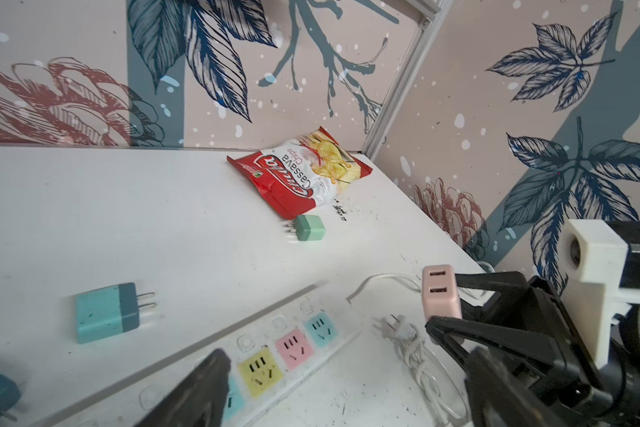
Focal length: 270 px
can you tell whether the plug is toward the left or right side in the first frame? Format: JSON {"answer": "right"}
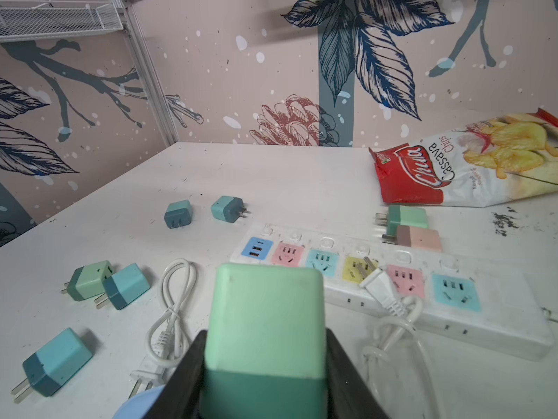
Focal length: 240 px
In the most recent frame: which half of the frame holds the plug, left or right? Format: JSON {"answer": "left"}
